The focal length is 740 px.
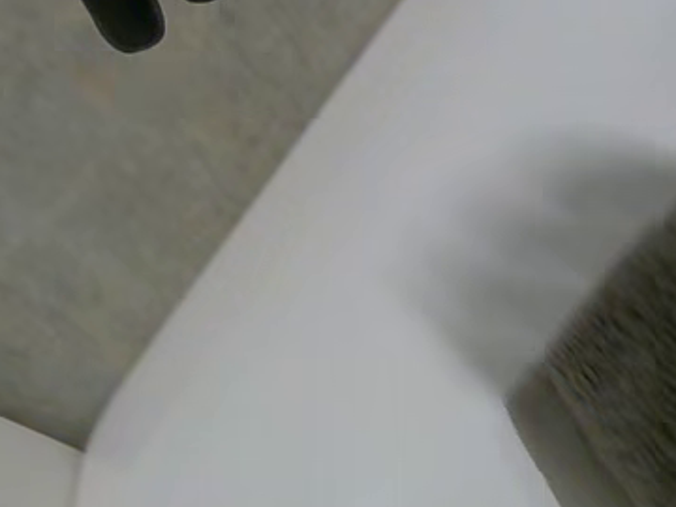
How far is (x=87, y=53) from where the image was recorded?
552mm

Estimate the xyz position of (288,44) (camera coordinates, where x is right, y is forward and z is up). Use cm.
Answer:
(-3.9, 58.0, 16.6)

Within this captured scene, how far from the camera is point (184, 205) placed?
60.5 cm

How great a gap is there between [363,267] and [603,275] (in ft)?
0.527

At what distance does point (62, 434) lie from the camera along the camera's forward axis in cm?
64.1

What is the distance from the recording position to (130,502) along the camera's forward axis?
0.454m

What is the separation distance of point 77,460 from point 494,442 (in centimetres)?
48.5

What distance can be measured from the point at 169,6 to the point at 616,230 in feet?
1.425

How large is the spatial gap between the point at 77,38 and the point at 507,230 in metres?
0.404

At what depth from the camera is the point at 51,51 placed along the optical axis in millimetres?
546

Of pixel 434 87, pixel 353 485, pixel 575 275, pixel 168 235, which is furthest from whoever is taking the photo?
pixel 168 235

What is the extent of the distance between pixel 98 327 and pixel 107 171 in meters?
0.130

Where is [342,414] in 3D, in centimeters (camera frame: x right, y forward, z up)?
(0.3, 29.8, -6.3)

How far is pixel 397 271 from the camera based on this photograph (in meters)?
0.325

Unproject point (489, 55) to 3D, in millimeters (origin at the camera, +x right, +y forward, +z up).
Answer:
(78, 368, 102)

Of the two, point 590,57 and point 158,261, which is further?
point 158,261

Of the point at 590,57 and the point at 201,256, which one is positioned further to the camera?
the point at 201,256

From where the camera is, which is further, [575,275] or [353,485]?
[353,485]

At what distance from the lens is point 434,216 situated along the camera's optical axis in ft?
1.055

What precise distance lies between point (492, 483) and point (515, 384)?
30mm

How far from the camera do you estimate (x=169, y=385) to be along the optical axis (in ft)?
1.718

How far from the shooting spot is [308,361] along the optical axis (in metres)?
0.350

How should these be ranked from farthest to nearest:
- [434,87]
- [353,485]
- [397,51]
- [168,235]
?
[168,235]
[397,51]
[434,87]
[353,485]
